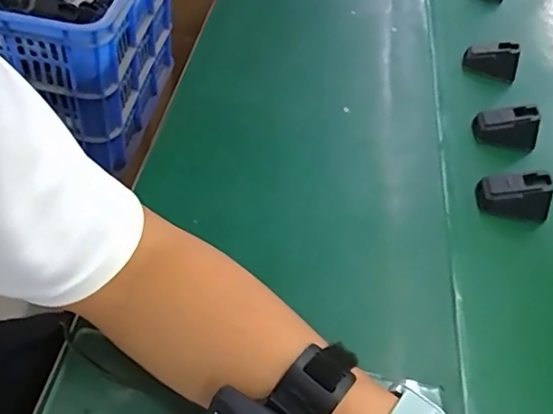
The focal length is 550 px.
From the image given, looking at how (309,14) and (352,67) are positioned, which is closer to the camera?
(352,67)

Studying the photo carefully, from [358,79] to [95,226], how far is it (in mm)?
450

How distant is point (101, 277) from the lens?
0.340 metres

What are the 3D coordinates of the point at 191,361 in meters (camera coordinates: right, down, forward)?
(-0.054, 0.098, 0.348)

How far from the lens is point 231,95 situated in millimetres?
622

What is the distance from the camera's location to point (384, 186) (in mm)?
557

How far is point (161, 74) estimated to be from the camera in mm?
1147

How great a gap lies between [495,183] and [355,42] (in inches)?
11.72

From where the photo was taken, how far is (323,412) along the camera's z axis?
0.318 metres

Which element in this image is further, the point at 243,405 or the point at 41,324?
the point at 41,324

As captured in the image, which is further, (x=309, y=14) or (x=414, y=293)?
(x=309, y=14)

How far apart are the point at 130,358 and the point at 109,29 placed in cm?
54.0

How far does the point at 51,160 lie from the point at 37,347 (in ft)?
1.084

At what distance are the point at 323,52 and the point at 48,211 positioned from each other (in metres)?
0.512

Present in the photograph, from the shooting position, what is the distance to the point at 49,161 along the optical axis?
11.74 inches

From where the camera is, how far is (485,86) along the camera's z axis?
0.712m

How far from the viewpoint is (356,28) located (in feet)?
2.499

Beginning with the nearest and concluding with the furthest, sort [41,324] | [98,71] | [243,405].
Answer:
[243,405], [41,324], [98,71]

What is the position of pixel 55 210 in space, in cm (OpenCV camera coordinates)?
(-12.1, 0.2, 30.2)

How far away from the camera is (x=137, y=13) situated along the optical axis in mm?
901

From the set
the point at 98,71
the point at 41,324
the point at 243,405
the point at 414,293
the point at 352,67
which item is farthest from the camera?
the point at 98,71

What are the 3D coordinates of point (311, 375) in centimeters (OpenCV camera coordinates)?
(2.1, 10.0, 32.7)

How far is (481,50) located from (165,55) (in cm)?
66.9
